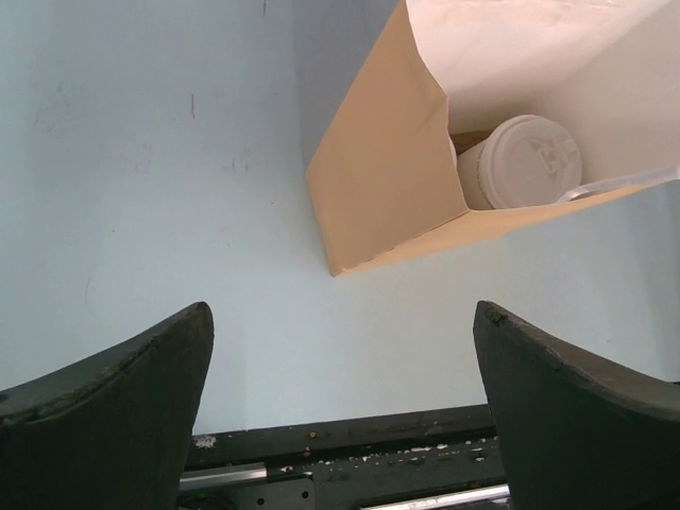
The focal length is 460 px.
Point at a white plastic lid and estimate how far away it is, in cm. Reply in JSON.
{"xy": [531, 162], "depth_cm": 37.7}
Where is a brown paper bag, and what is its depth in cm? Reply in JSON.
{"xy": [650, 98], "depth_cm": 32.7}
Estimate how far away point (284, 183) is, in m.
0.467
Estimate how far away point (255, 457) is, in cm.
42.4
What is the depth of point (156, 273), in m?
0.422
